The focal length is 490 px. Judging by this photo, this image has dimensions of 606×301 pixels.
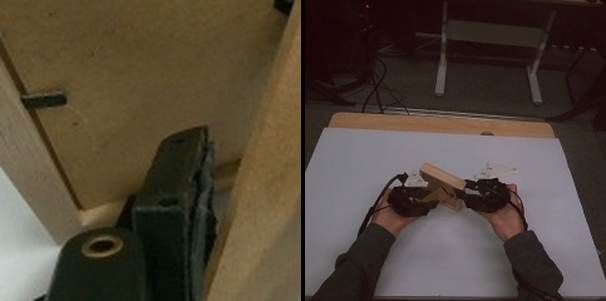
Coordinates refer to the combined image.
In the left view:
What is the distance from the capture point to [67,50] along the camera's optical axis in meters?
0.092

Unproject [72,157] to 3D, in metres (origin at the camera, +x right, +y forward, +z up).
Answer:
(-0.018, 0.119, -0.002)

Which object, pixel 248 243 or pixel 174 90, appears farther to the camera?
pixel 174 90

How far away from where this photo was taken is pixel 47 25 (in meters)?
0.086

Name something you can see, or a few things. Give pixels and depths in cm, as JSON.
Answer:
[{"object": "fold-out stand", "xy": [299, 134], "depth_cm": 8.7}]

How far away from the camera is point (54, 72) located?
3.75 inches

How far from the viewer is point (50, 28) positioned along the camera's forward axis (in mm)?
87

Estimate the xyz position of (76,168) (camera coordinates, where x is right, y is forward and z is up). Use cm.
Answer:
(-1.7, 12.3, -0.4)

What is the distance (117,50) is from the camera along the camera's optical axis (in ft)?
0.312

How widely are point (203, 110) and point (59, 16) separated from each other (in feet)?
0.155

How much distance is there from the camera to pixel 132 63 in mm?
99

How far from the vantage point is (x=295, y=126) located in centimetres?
8.5

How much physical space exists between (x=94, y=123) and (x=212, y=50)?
0.031 meters

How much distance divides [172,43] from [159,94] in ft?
0.050

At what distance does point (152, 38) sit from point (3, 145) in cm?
3.9

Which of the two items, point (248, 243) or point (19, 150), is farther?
point (19, 150)

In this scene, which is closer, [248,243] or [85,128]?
[248,243]

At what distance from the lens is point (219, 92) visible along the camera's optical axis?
11.6 cm
